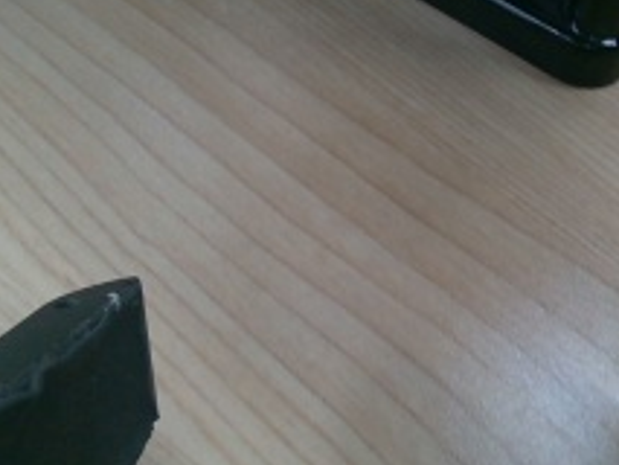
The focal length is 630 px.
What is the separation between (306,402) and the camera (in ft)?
0.43

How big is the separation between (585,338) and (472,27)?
8.9cm

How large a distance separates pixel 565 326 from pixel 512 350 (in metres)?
0.01

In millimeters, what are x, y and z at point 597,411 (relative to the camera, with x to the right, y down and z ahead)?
(58, 36, 120)

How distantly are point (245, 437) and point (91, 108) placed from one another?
0.10 metres

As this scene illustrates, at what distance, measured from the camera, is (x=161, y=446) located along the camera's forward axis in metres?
0.13

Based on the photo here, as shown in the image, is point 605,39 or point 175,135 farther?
point 175,135

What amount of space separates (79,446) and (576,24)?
0.14 metres

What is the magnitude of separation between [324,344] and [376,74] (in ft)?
0.24

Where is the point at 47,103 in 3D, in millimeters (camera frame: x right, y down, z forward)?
(-68, -34, 179)

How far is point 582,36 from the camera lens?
147mm

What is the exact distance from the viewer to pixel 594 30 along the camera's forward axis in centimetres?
14.5

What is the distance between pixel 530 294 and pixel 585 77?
60mm

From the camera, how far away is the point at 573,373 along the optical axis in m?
0.12

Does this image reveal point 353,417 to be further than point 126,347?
Yes

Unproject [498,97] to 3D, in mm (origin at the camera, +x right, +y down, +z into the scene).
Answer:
(48, -35, 158)

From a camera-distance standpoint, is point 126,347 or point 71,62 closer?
point 126,347

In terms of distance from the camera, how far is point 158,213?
15.8 cm

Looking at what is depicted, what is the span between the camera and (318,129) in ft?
0.53

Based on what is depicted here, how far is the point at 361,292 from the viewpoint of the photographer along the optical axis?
140 millimetres

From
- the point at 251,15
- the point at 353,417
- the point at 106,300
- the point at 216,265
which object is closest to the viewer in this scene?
the point at 106,300

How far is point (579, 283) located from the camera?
0.434ft

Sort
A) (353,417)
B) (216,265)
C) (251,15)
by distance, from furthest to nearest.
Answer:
(251,15) → (216,265) → (353,417)
